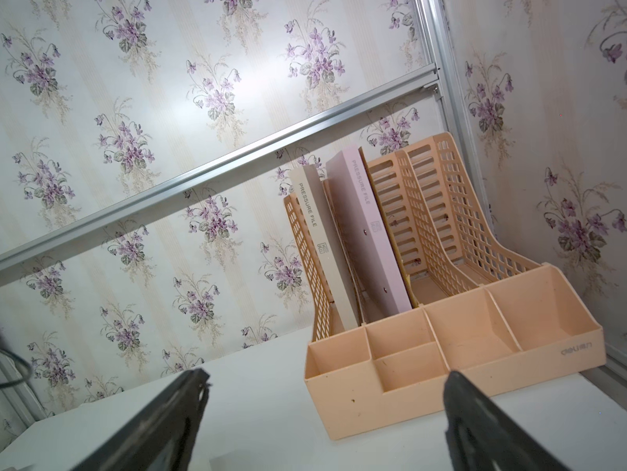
1. In the actual world, the spot at pixel [466, 68] is how far from the spot at pixel [597, 308]?
[1] 66.0 centimeters
[2] 40.0 centimeters
[3] 108.9 centimeters
2
2. Distance, the spot at pixel [82, 67] to the spot at pixel [200, 254]?
[1] 83.6 centimeters
[2] 42.9 centimeters
2
3. What depth does the camera see the spot at pixel [82, 67] at?
[1] 223.6 centimeters
[2] 54.9 centimeters
[3] 110.8 centimeters
[4] 27.2 centimeters
2
4. Range to the spot at pixel [597, 308]?
[1] 10.3 centimeters
[2] 19.2 centimeters
[3] 5.5 centimeters
[4] 35.9 centimeters
4
5. Tell me the distance between the spot at pixel [300, 379] and the spot at pixel [388, 418].
[1] 33.0 centimeters
[2] 18.4 centimeters
2
